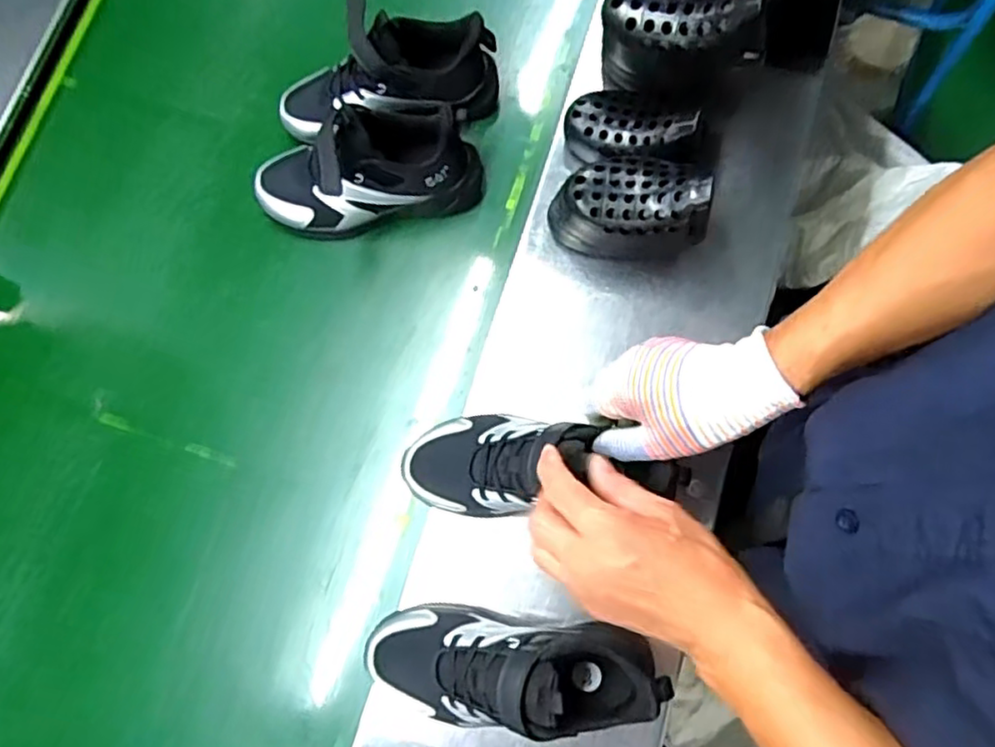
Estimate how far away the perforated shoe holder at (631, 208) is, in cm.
56.8
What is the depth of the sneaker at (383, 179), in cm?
61.9
